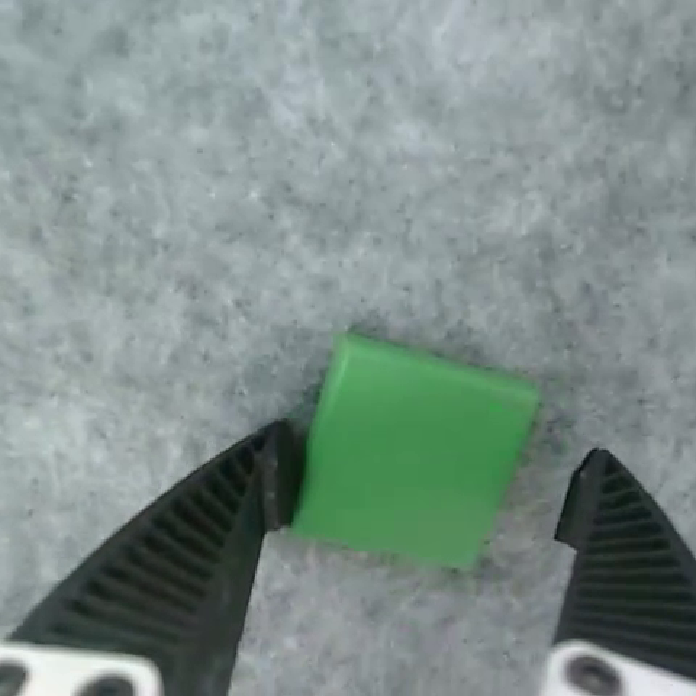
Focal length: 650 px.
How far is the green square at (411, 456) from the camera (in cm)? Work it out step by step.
Real size ≈ 3.6 cm
Edges: (312, 430), (508, 482)
Apparent size = √((508 - 312)² + (482 - 430)²) = 203 px
Distance = focal length · real size / apparent size = 650 · 3.6 / 203 = 11.5 cm
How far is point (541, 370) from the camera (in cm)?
12.0
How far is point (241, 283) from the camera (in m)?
0.110
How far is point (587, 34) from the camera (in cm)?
10.6
